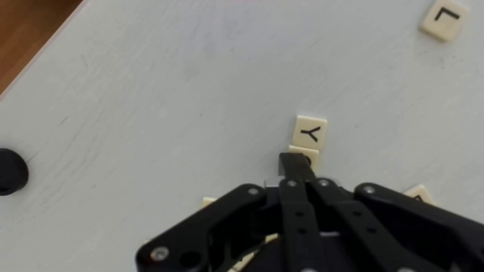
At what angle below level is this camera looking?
78 deg.
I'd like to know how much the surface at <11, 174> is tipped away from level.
2 deg.
